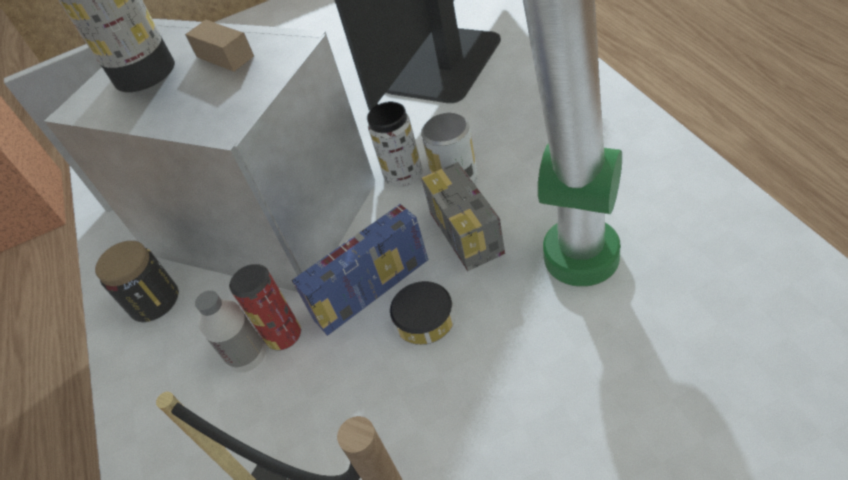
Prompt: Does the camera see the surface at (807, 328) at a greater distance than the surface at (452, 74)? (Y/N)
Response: N.

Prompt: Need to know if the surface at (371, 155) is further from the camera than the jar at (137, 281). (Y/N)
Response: Y.

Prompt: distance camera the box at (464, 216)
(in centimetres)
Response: 92.1 centimeters.

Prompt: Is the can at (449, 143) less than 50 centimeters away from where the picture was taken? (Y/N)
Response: N.

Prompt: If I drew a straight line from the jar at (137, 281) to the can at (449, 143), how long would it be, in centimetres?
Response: 48.5 centimeters.

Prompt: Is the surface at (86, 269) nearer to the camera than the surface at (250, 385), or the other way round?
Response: The surface at (250, 385).

